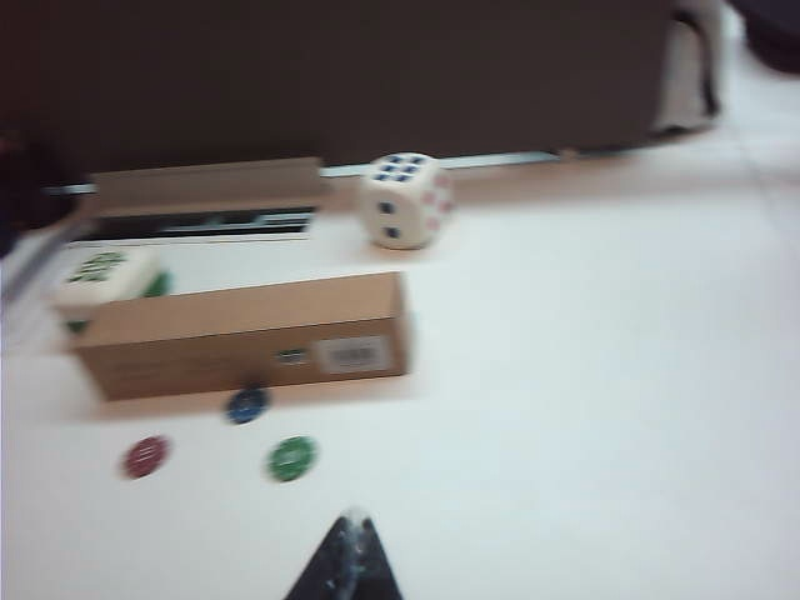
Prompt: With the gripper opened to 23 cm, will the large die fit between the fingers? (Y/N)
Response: Y

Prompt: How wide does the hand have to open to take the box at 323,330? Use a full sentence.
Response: Edge to edge, the box at 323,330 spans 8.7 cm.

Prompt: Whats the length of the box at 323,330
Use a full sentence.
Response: In the real world, the longest dimension of the box at 323,330 is about 29.0 cm.

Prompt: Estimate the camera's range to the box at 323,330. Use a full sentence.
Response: From the lens, the box at 323,330 is about 46.7 cm away.

